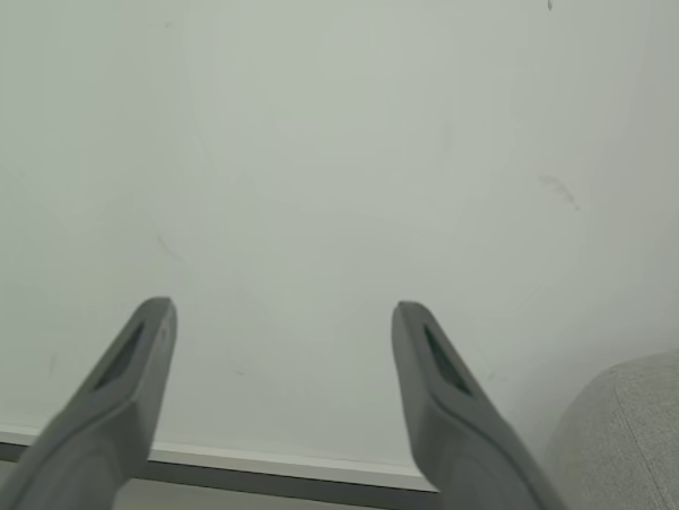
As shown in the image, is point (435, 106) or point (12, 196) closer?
point (435, 106)

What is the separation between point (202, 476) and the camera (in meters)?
0.77

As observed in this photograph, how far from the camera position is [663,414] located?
0.39 m

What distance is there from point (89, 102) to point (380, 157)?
0.33 metres

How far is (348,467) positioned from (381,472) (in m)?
0.04

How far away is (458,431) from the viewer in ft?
0.26

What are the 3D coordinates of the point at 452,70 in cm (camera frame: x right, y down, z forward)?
(10.2, -17.1, 53.1)

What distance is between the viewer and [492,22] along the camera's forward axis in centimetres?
51.1

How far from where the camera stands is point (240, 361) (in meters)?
0.69

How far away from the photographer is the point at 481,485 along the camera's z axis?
2.86 inches

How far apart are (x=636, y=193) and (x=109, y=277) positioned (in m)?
0.59

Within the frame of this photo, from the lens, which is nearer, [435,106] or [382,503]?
[435,106]

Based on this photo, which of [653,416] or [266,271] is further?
[266,271]

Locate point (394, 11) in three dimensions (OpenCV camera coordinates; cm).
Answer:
(4.8, -22.3, 52.0)

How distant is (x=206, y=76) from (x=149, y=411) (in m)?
0.54

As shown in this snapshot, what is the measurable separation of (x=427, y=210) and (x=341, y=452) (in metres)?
0.35

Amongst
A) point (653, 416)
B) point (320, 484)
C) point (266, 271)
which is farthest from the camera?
point (320, 484)

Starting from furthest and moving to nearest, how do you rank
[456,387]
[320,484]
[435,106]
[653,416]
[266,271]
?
[320,484], [266,271], [435,106], [653,416], [456,387]

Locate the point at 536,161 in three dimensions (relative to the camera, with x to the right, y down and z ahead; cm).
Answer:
(18.5, -8.9, 54.9)

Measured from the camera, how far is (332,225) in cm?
60.4

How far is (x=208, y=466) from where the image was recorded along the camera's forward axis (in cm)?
75.2

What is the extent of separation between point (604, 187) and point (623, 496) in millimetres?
298

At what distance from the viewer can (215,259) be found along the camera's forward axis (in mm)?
641
